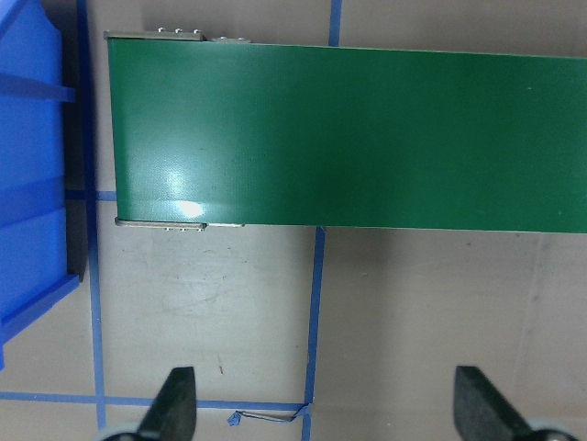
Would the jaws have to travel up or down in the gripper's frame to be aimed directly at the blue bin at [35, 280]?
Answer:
down
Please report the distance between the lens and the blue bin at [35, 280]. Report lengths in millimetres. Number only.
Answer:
389
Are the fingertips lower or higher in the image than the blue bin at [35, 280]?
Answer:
lower
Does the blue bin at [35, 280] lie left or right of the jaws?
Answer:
left
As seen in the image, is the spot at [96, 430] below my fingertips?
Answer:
yes
